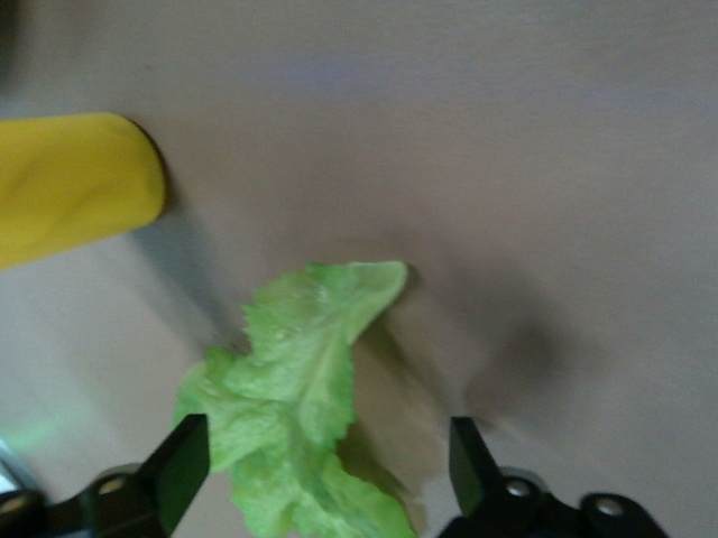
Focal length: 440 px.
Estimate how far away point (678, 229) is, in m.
0.100
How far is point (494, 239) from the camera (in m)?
0.122
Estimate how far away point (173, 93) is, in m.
0.159
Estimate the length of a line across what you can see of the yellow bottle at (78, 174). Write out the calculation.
Physical size: about 4.7 cm
Edges: (74, 116), (83, 243)
Size in pixels = sqrt((83 - 74)^2 + (243 - 116)^2) = 127 px
